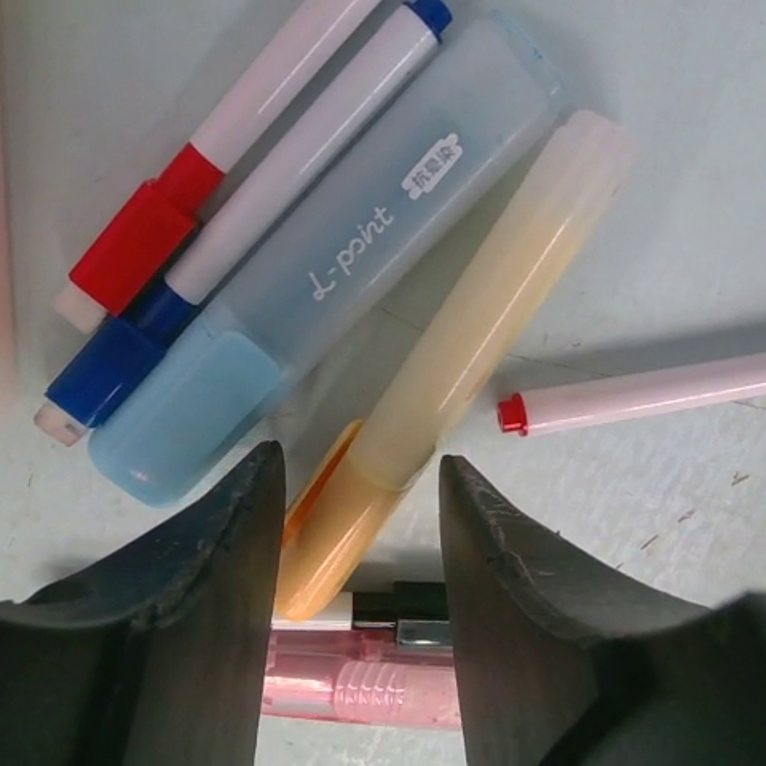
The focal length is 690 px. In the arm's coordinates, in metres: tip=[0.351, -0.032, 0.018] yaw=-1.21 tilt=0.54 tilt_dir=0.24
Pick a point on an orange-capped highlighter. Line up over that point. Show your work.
Orange-capped highlighter: pixel (385, 447)
Where the gripper would land: (360, 467)
Error right in the picture ≈ 0.004 m
Error up in the picture ≈ 0.011 m
Picture right, in the arm's axes = (cos(yaw), sin(yaw)) = (cos(-1.21), sin(-1.21)) = (0.353, -0.936)
Picture up, in the arm's axes = (-sin(yaw), cos(yaw)) = (0.936, 0.353)
Move = error right · picture right + error up · picture up = 0.004 · (0.353, -0.936) + 0.011 · (0.936, 0.353) = (0.012, 0.000) m
New position = tip + move = (0.351, -0.032) + (0.012, 0.000) = (0.363, -0.032) m
Length of the move = √(0.012² + 0.000²) = 0.012 m
Already lined up (within 0.02 m)? 0.012 < 0.02, so yes
